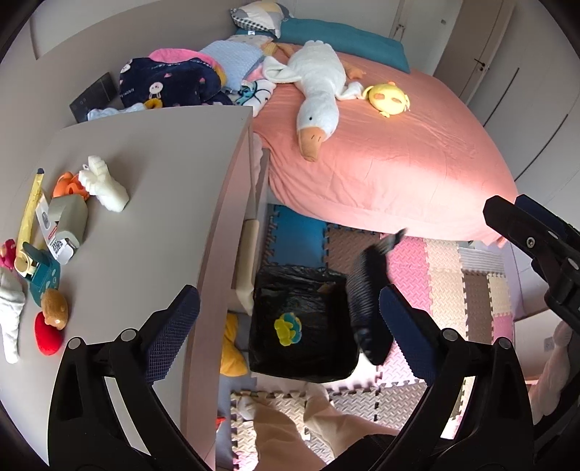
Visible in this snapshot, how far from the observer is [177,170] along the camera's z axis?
0.229m

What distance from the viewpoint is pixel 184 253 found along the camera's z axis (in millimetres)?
185

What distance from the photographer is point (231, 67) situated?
63.0cm

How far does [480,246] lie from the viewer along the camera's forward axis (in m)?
1.147

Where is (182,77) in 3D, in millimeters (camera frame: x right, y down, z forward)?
(-260, -368, 398)

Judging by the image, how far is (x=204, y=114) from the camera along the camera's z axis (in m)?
0.285

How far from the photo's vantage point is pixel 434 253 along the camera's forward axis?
1073 mm

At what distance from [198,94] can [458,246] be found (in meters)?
1.511

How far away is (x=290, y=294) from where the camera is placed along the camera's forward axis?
858 millimetres

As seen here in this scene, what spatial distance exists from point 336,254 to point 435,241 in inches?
25.42

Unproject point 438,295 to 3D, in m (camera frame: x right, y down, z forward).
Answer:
(0.776, 0.340, 0.956)

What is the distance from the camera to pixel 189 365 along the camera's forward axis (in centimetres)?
14.6

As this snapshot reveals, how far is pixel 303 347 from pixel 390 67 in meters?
1.987

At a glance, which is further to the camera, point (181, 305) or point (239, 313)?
point (239, 313)

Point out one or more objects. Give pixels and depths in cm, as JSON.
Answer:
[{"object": "white goose plush", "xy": [319, 93], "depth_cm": 69.4}, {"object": "yellow plush", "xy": [387, 98], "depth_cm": 80.0}, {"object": "black bag", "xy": [319, 362], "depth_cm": 72.0}, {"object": "pink bed", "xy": [398, 163], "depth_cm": 73.3}, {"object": "beige cabinet", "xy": [152, 202], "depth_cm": 20.6}]

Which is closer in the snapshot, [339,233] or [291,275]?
[291,275]

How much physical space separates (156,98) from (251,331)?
0.706 m

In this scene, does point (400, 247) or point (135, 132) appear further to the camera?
point (400, 247)
